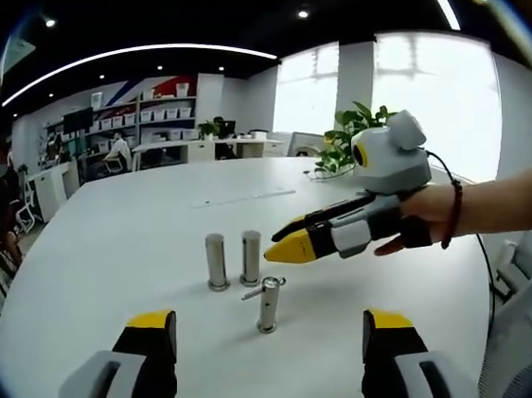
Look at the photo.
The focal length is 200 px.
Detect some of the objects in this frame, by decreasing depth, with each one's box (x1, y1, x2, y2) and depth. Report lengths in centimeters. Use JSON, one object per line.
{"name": "white storage bin", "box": [183, 129, 199, 140], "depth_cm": 437.4}
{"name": "white storage bin", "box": [168, 130, 182, 141], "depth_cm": 422.7}
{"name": "white storage bin", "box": [179, 108, 191, 118], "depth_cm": 415.6}
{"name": "white storage bin", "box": [176, 82, 189, 97], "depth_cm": 388.8}
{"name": "white storage bin", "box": [153, 109, 165, 121], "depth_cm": 383.7}
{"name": "white storage bin", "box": [140, 111, 151, 123], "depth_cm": 364.2}
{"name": "white storage bin", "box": [112, 115, 124, 128], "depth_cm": 334.4}
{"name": "green potted plant", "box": [198, 120, 219, 140], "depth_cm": 299.9}
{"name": "white desk", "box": [132, 139, 287, 171], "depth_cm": 256.4}
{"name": "green potted plant", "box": [314, 101, 396, 175], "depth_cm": 73.1}

